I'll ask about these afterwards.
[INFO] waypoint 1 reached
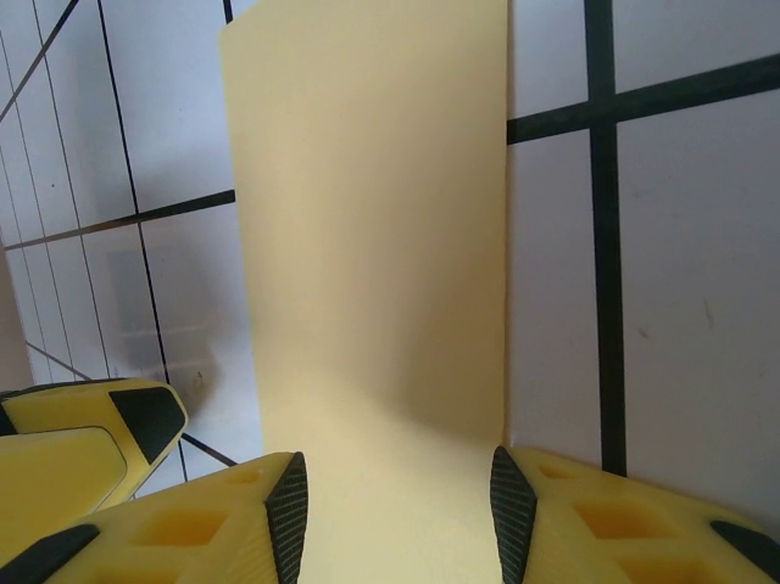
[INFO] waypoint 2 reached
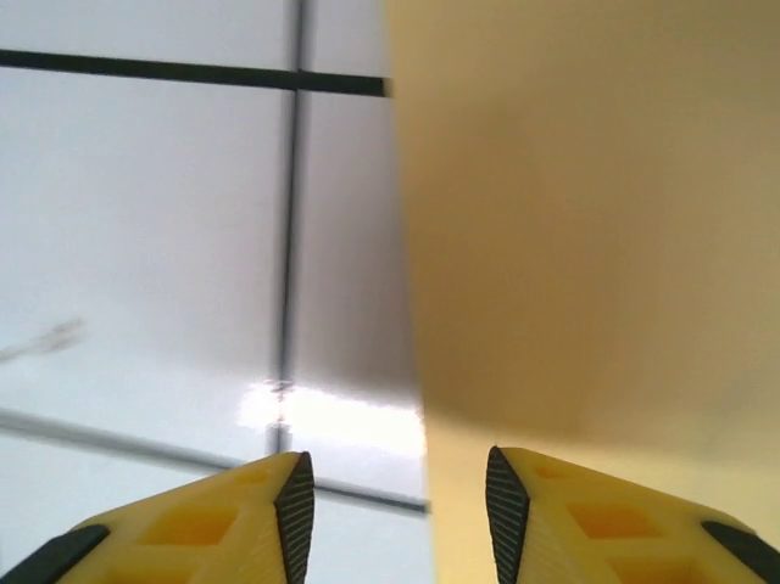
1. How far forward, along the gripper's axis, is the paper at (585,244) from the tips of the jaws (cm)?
3 cm
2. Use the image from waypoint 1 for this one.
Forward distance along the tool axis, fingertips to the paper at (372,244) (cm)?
4 cm
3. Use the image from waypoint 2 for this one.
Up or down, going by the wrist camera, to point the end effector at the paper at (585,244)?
Up
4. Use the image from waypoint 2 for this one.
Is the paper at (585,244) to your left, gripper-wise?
No
